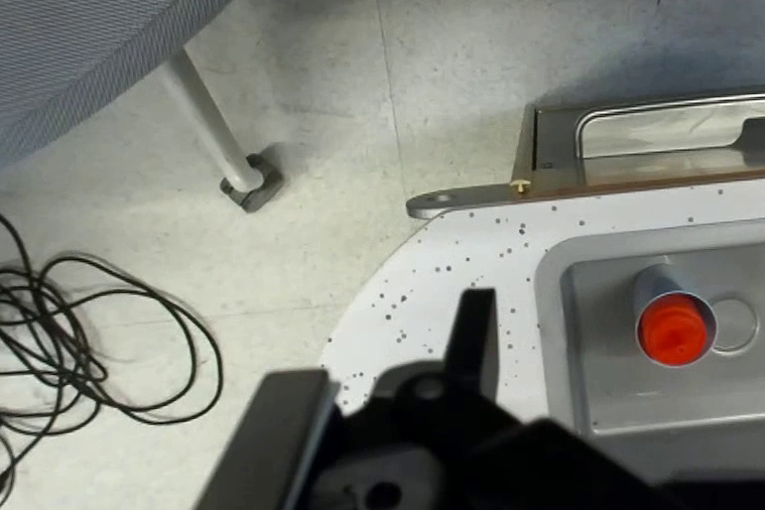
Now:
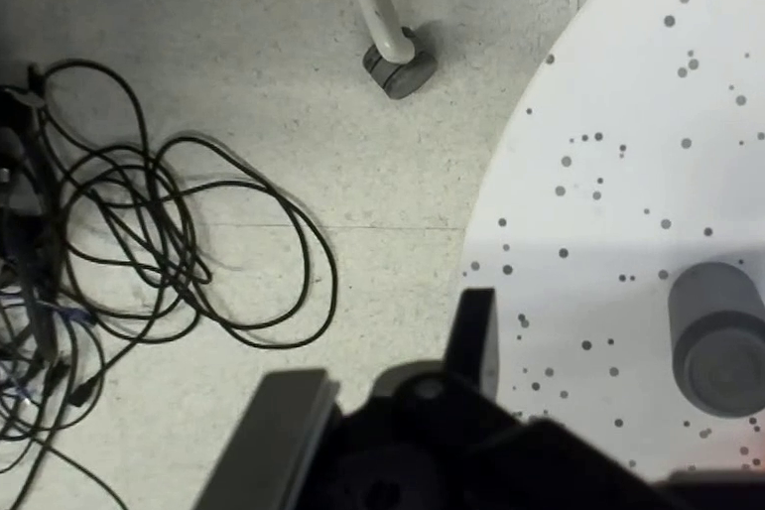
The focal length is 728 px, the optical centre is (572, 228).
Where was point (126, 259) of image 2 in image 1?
[24, 368]
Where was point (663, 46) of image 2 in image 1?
[385, 327]
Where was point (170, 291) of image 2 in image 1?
[69, 388]
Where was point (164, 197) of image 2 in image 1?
[53, 311]
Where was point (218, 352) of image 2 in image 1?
[121, 433]
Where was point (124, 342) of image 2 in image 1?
[30, 437]
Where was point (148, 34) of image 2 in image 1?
[17, 172]
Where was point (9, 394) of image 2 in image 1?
out of view
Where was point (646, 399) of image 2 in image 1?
hidden
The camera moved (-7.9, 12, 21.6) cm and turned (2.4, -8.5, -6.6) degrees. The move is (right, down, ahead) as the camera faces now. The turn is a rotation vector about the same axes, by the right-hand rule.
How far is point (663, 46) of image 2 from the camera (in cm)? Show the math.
Match in image 1: (385, 327)
Lens distortion: small
Without the rotation = (385, 327) rotated by (-2.4, 8.5, 6.6) degrees = (484, 339)
Disparity in y = 339 - 46 = 293 px
Pixels from centre = 339 - 228 = 111 px
Depth = (focal length * move down - pixels from centre * move ahead) / disparity = (728 * 12 - 111 * 21.6) / 293 = (8736 - 2397.6) / 293 = 6338.4 / 293 = 21.6 cm
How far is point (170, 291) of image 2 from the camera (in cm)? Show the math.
Match in image 1: (69, 388)
Lens distortion: small
Without the rotation = (69, 388) rotated by (-2.4, 8.5, 6.6) degrees = (196, 356)
Disparity in y = 356 - 291 = 65 px
Pixels from centre = 356 - 228 = 128 px
Depth = (focal length * move down - pixels from centre * move ahead) / disparity = (728 * 12 - 128 * 21.6) / 65 = (8736 - 2764.8) / 65 = 5971.2 / 65 = 91.9 cm
